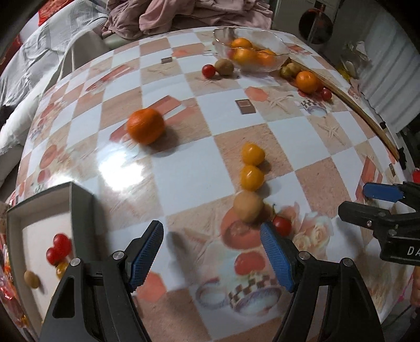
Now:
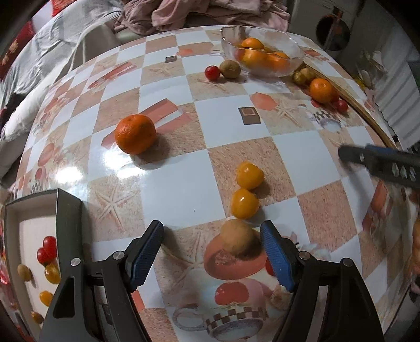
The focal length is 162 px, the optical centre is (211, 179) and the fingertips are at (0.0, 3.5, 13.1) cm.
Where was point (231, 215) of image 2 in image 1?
[241, 189]
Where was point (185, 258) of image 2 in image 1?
[203, 233]
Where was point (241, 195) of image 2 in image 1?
[249, 169]
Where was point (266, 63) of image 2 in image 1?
[256, 60]
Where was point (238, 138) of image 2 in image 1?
[238, 125]
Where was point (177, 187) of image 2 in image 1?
[189, 170]
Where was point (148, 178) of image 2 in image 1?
[161, 165]
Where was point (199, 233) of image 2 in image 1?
[214, 208]
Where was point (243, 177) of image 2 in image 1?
[248, 155]
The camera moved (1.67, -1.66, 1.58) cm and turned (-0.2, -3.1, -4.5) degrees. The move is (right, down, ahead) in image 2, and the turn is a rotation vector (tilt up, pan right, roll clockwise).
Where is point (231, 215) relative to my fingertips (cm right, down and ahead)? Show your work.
In image 1: (241, 189)
Lens distortion: small
With the camera's turn undone = (241, 189) rotated by (0.2, 3.1, 4.5) degrees = (249, 191)
Disparity in y = 191 − 215 = -24 px
Pixels from centre = 191 − 179 = 12 px
Depth = (focal length × move down − pixels from centre × move ahead) ÷ disparity = (162 × (-1.66) − 12 × 1.58) ÷ (-24) = (-268.92 − 18.96) ÷ (-24) = -287.88 ÷ (-24) = 12.0 cm
Right of the camera = (x − centre x) × depth ÷ focal length = (231 − 211) × 12.0 ÷ 162 = 1.5 cm
Down from the camera = (y − centre y) × depth ÷ focal length = (215 − 179) × 12.0 ÷ 162 = 2.7 cm
Offset = (right, down, depth) − fingertips = (1.5, 2.7, 12.0) − (0.0, 3.5, 13.1) = (1.5, -0.8, -1.1) cm
Would closing now pinch that exact spot? maybe
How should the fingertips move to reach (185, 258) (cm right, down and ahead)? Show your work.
In image 1: (203, 233)
Lens distortion: too large to triangulate
Depth by eye ≈ 11.2 cm
Right of the camera ≈ -2.0 cm
Down from the camera ≈ 6.0 cm
Offset = (right, down, depth) − fingertips = (-2.0, 6.0, 11.2) − (0.0, 3.5, 13.1) = (-2.0, 2.5, -1.9) cm
Would closing now pinch that exact spot? no
